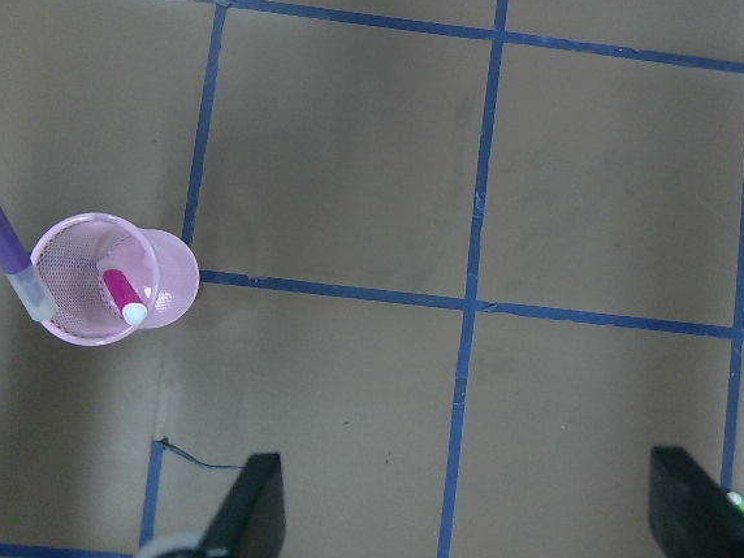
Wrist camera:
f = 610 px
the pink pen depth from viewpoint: 40 cm
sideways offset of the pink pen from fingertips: left by 20 cm
